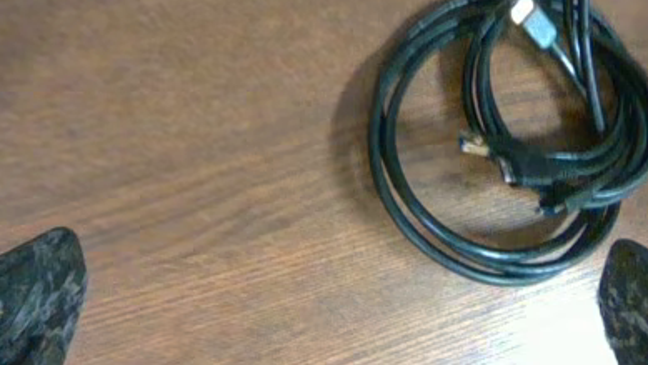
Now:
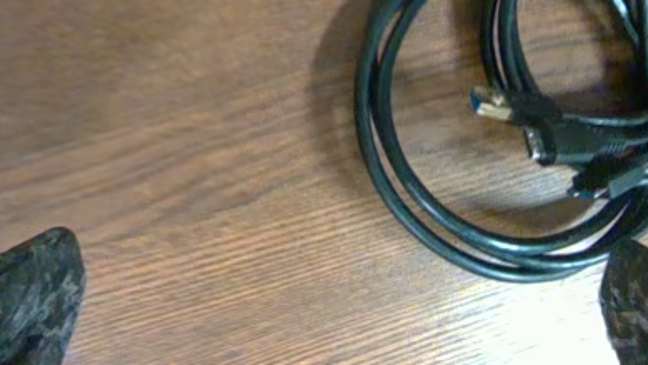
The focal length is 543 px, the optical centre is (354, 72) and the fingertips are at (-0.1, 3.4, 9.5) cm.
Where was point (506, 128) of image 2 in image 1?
[486, 163]
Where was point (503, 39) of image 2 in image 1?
[480, 94]
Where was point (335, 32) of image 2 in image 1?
[350, 92]
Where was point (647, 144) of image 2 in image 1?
[595, 174]
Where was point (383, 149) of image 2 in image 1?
[392, 181]
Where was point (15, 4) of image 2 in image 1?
[106, 72]
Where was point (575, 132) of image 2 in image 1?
[537, 162]
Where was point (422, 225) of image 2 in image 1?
[426, 241]
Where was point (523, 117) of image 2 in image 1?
[498, 152]
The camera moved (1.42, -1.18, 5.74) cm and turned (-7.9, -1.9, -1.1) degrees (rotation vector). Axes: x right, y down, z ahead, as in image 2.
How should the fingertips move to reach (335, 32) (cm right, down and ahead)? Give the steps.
Match in image 1: (350, 92)
Lens distortion: small
Corrected for the turn = (350, 92) rotated by (7.9, 1.9, 1.1) degrees = (368, 17)
Shift in x = 368 - 335 = 33 px
Pixels from centre = 368 - 354 = 14 px
Depth = (focal length · move right - pixels from centre · move ahead) / shift = (543 · 1.42 - 14 · 5.74) / 33 = (771.06 - 80.36) / 33 = 690.7 / 33 = 20.9 cm
Right of the camera = (x - centre x) · depth / focal length = (335 - 354) · 20.9 / 543 = -0.7 cm
Down from the camera = (y - centre y) · depth / focal length = (32 - 72) · 20.9 / 543 = -1.5 cm
From the fingertips = (right, down, depth) - fingertips = (-0.7, -1.5, 20.9) - (-0.1, 3.4, 9.5) = (-0.6, -4.9, 11.4) cm
Between the fingers? no
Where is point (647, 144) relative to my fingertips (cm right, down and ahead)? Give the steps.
Match in image 1: (595, 174)
Lens distortion: small
Corrected for the turn = (595, 174) rotated by (7.9, 1.9, 1.1) degrees = (611, 104)
Shift in y = 104 - 144 = -40 px
Pixels from centre = 104 - 72 = 32 px
Depth = (focal length · move down - pixels from centre · move ahead) / shift = (543 · (-1.18) - 32 · 5.74) / (-40) = (-640.74 - 183.68) / (-40) = -824.42 / (-40) = 20.6 cm
Right of the camera = (x - centre x) · depth / focal length = (647 - 354) · 20.6 / 543 = 11.1 cm
Down from the camera = (y - centre y) · depth / focal length = (144 - 72) · 20.6 / 543 = 2.7 cm
From the fingertips = (right, down, depth) - fingertips = (11.1, 2.7, 20.6) - (-0.1, 3.4, 9.5) = (11.2, -0.7, 11.1) cm
Between the fingers? no
